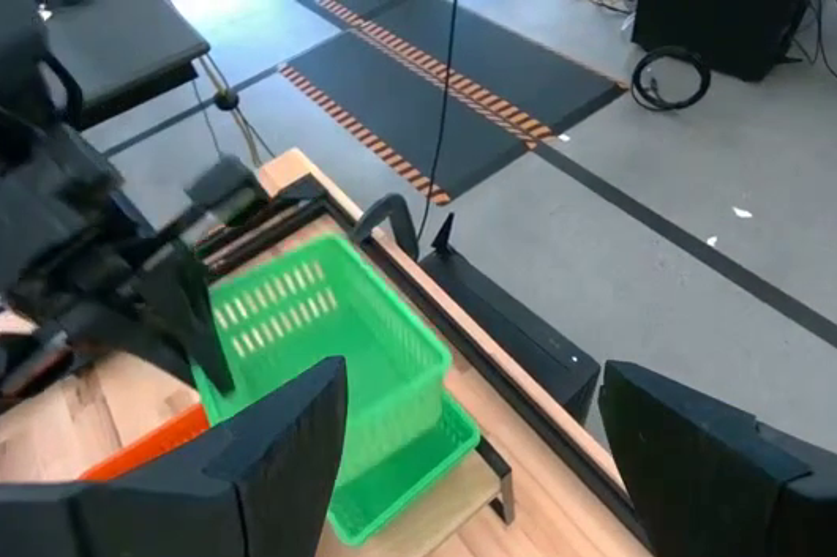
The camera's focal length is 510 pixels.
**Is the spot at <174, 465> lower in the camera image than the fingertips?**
yes

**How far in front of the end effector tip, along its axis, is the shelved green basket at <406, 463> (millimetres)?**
225 millimetres

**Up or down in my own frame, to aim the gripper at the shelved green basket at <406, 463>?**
down

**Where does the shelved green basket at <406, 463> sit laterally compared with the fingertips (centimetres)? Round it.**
3 centimetres to the left

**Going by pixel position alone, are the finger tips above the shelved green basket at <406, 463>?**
yes

